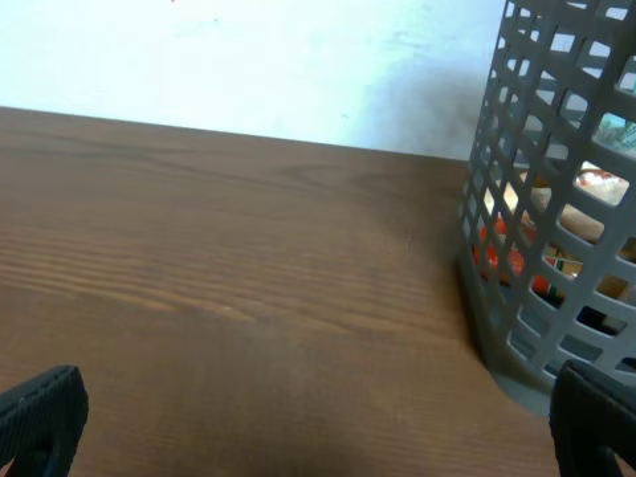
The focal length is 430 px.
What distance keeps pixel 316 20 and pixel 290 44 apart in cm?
4.2

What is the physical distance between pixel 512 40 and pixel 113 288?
1.122 ft

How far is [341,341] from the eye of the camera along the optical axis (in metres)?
0.32

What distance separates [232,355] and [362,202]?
0.836ft

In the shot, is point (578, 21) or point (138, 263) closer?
point (578, 21)

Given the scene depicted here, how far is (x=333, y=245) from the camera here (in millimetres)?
416

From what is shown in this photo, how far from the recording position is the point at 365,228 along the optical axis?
44.7cm

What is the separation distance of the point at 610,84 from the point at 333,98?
425 millimetres

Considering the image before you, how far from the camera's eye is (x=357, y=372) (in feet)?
0.98

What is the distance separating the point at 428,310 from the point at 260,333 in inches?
5.52

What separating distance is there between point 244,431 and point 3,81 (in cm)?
60.6

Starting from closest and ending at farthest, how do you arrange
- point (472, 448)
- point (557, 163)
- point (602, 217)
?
point (602, 217) → point (557, 163) → point (472, 448)

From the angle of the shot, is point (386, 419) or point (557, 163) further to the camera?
point (386, 419)

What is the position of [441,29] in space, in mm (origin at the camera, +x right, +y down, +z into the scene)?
(149, -253, 530)

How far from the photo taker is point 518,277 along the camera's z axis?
0.26m

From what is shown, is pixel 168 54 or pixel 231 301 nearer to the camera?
pixel 231 301

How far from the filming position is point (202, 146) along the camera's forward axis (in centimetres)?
55.6

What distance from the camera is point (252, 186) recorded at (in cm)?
48.8

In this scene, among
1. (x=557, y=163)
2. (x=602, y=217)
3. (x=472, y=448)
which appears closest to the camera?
(x=602, y=217)

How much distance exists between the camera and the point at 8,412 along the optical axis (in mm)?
68

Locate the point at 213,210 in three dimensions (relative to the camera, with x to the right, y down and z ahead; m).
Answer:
(-0.108, -0.029, 0.440)

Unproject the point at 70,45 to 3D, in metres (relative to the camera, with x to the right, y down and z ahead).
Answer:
(-0.326, -0.254, 0.541)

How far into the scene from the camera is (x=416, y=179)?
553 mm
